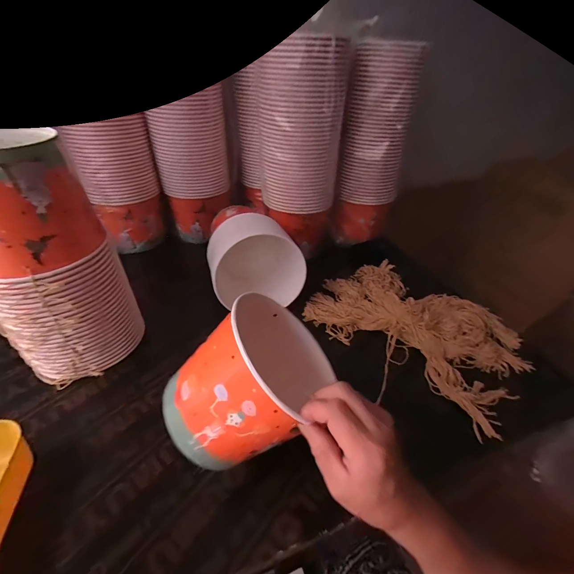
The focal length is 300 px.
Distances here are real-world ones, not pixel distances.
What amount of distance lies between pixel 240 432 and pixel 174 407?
0.264 ft

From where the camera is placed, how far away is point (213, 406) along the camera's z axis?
10.90 inches

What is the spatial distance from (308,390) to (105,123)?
0.63 m

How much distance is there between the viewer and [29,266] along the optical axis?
0.34 m

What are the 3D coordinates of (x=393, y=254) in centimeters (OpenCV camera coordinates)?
(26.3, -8.1, 73.6)

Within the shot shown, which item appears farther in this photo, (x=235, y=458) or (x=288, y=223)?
(x=288, y=223)

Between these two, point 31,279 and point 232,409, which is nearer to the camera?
point 232,409

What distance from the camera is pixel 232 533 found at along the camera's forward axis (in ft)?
1.01

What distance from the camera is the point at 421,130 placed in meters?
0.59

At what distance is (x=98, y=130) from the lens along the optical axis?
587mm

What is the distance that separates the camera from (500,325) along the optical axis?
0.53 metres

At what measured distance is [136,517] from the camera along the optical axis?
31.8 cm

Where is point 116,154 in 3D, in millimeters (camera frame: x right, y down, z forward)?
(-359, -278, 625)

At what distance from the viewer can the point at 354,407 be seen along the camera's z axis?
254mm

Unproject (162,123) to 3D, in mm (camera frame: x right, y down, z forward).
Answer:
(-260, -343, 624)

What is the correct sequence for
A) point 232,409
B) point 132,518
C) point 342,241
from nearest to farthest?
point 232,409, point 132,518, point 342,241

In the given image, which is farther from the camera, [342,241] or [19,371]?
[342,241]

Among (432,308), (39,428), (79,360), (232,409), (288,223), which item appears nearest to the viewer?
(232,409)

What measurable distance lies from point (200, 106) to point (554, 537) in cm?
116.1

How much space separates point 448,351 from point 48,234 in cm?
59.4

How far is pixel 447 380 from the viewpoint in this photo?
45.6 centimetres

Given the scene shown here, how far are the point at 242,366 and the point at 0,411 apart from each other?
1.281ft

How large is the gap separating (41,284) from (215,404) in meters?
0.26
